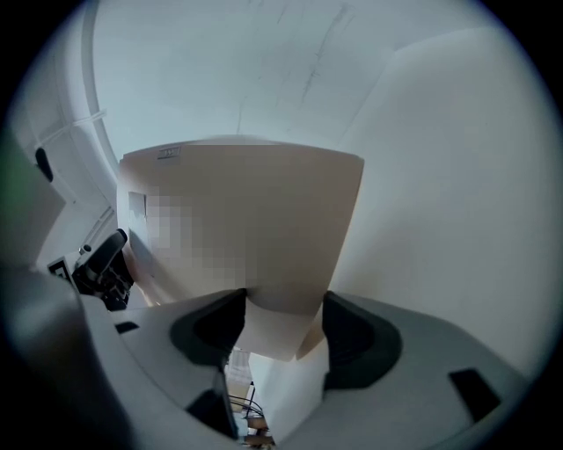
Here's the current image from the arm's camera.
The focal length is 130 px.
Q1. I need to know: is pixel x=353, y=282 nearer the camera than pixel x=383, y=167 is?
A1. No

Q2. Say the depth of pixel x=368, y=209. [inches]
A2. 6.9

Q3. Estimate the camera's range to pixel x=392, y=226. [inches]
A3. 5.2

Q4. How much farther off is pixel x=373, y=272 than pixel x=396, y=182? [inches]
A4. 0.8

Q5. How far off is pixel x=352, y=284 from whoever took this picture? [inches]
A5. 7.2

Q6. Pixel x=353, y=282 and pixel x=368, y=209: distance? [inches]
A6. 4.5

